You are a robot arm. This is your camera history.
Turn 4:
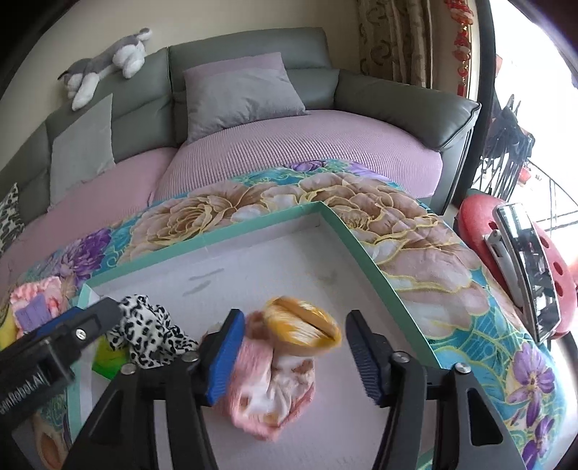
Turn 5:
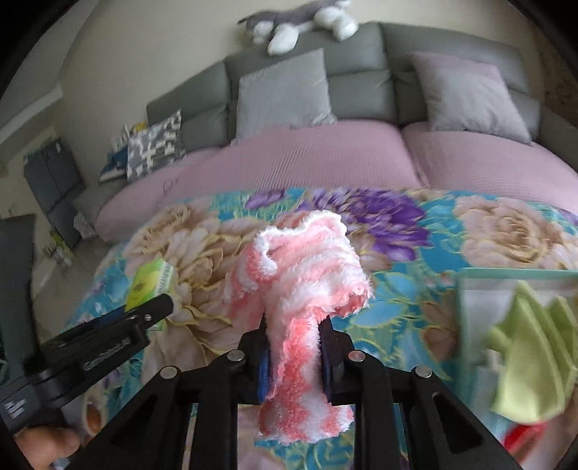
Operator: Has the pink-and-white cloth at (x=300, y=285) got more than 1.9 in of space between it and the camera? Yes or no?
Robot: yes
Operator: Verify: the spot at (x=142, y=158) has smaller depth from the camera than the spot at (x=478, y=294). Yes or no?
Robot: no
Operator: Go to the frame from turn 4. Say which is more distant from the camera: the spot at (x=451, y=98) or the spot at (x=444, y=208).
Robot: the spot at (x=444, y=208)
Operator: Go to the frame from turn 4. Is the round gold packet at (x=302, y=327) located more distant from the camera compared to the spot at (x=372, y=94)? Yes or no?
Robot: no
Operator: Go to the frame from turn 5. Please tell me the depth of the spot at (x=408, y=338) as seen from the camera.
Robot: 6.1 in
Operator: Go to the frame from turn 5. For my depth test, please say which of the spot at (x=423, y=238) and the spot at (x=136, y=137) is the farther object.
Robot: the spot at (x=136, y=137)
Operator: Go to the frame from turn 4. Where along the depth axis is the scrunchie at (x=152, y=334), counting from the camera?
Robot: 4.6 in
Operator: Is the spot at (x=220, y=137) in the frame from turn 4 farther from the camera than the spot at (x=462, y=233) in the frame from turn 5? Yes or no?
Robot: yes
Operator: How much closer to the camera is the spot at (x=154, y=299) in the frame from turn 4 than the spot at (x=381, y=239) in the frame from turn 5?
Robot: 2.1 in
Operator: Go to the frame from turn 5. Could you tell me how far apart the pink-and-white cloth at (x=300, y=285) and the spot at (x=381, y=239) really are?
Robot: 6.7 in
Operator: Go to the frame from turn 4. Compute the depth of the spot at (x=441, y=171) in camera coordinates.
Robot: 21.7 in
